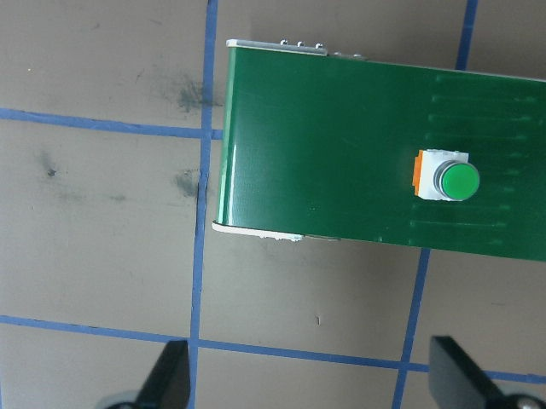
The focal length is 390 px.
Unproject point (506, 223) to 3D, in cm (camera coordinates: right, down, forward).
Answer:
(19.4, 1.8, 33.4)

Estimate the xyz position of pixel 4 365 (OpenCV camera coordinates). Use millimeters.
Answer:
(-333, 200, 476)

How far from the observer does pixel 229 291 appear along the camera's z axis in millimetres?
440

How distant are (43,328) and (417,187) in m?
0.445

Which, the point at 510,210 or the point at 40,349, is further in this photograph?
the point at 40,349

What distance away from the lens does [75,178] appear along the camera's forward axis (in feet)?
1.386

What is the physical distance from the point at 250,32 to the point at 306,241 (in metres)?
0.218

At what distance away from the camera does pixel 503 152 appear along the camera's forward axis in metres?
0.323

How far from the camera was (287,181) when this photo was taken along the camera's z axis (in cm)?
33.6

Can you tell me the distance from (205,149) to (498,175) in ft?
0.895

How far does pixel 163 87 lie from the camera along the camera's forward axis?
15.64 inches

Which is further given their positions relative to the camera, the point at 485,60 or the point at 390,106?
the point at 485,60

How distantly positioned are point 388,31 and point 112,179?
12.50 inches

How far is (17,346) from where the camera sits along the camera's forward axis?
47.0cm

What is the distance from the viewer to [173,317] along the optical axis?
45.0 centimetres

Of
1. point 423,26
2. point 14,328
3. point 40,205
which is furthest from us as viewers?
point 14,328

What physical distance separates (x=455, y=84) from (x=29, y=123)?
1.358 ft

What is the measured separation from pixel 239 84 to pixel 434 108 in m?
0.159

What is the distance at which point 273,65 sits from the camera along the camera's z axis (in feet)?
1.037

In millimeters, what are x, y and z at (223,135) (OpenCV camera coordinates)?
(-46, -56, 334)

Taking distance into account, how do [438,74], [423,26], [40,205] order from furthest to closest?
[40,205], [423,26], [438,74]

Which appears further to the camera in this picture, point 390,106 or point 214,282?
point 214,282

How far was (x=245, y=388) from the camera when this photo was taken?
0.464m
